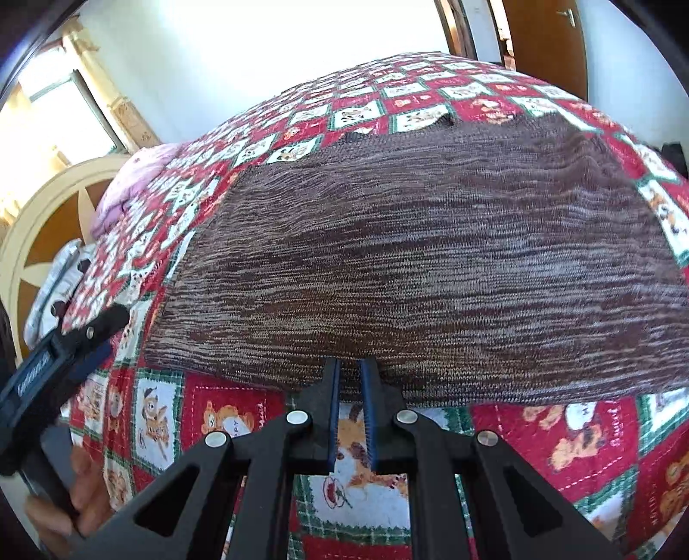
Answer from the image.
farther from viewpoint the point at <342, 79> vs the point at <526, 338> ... The point at <342, 79>.
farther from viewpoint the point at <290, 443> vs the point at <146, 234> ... The point at <146, 234>.
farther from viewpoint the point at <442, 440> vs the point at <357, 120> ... The point at <357, 120>.
